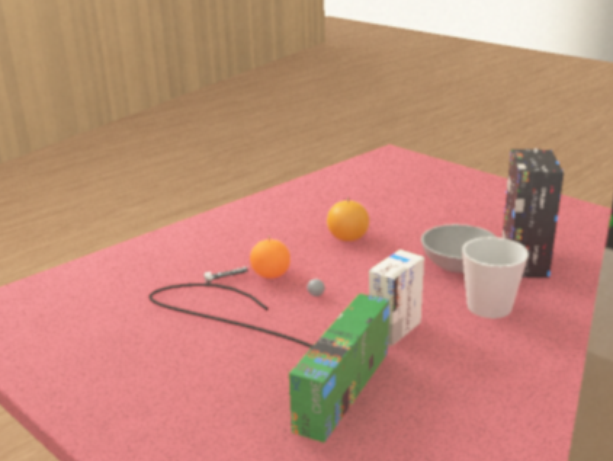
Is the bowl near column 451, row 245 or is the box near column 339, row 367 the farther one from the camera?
The bowl

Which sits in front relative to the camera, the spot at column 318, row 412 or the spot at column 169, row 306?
The spot at column 318, row 412

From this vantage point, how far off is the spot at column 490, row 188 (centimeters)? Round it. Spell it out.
One hundred forty-three centimetres

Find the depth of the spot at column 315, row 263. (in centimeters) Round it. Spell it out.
One hundred sixteen centimetres

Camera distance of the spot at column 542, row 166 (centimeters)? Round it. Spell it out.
One hundred five centimetres

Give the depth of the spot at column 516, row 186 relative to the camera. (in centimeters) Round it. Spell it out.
One hundred six centimetres

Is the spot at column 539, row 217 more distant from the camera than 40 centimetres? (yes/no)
Yes

